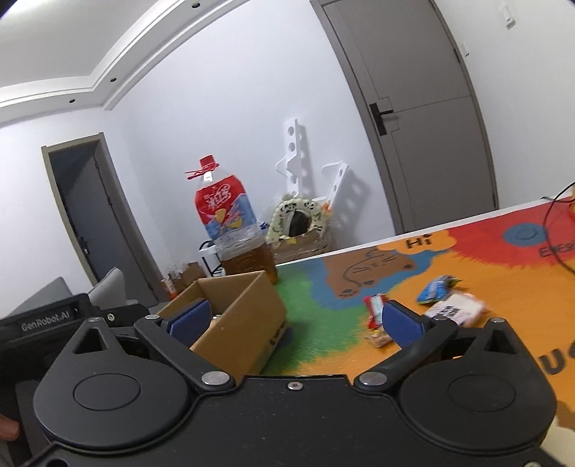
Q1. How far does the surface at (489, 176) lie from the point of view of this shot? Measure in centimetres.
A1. 151.8 centimetres.

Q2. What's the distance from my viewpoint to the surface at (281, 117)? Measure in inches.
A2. 71.6 inches.

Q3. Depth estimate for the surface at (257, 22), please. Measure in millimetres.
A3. 1554 millimetres.

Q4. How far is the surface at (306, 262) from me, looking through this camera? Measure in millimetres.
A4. 605 millimetres.

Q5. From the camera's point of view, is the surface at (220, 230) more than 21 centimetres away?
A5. Yes.

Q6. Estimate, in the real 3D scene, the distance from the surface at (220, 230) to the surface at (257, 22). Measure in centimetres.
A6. 193.3 centimetres.

